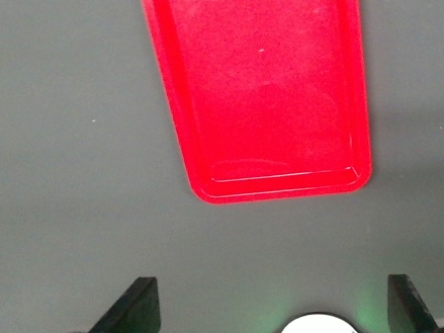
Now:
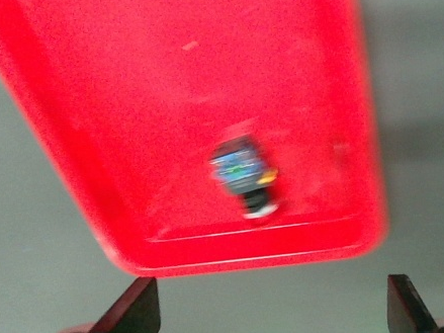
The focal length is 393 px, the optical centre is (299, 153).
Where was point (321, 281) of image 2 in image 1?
[325, 219]
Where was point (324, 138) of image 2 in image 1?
[336, 112]
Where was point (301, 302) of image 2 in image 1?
[310, 236]
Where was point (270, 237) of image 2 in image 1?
[296, 179]
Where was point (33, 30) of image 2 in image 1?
[174, 35]
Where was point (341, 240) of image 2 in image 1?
[342, 181]
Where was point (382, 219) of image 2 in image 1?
[369, 171]
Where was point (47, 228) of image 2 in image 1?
[142, 168]
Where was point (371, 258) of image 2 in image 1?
[360, 201]
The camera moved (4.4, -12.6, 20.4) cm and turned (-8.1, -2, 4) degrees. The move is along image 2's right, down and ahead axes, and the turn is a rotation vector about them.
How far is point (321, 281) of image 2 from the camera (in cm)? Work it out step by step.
Match in image 1: (325, 219)
Lens distortion: small
Corrected for the turn = (325, 219) rotated by (8.1, 2, -4) degrees = (341, 161)
Disparity in y = 161 - 281 = -120 px
Pixels from centre = 161 - 153 = 8 px
Depth = (focal length * move down - pixels from centre * move ahead) / disparity = (393 * (-12.6) - 8 * 20.4) / (-120) = (-4951.8 - 163.2) / (-120) = -5115 / (-120) = 42.6 cm
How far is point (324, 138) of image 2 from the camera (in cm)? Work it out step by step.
Match in image 1: (336, 112)
Lens distortion: small
Corrected for the turn = (336, 112) rotated by (8.1, 2, -4) degrees = (346, 51)
Disparity in y = 51 - 138 = -87 px
Pixels from centre = 51 - 153 = -102 px
Depth = (focal length * move down - pixels from centre * move ahead) / disparity = (393 * (-12.6) - (-102) * 20.4) / (-87) = (-4951.8 - (-2080.8)) / (-87) = -2871 / (-87) = 33.0 cm
